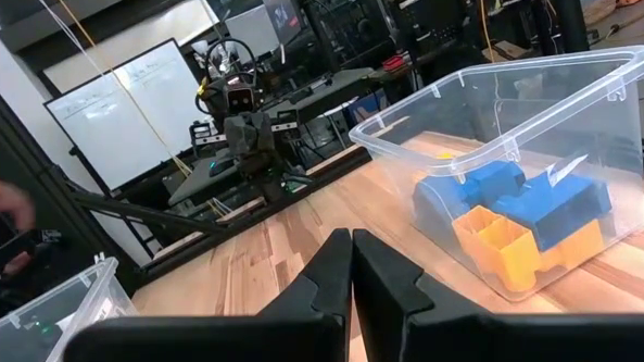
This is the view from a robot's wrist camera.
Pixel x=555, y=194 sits 26.6 cm from the camera.
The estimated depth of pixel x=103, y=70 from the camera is 314.7 cm.
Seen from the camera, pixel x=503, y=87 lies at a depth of 40.8 cm.
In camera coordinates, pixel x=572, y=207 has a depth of 27.5 cm.
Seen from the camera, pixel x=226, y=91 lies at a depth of 60.7 cm.
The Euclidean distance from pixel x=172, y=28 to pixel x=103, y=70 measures 72.8 cm.
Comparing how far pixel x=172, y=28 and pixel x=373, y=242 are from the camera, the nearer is pixel x=373, y=242.
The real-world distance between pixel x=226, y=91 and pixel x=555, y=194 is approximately 50.9 cm.
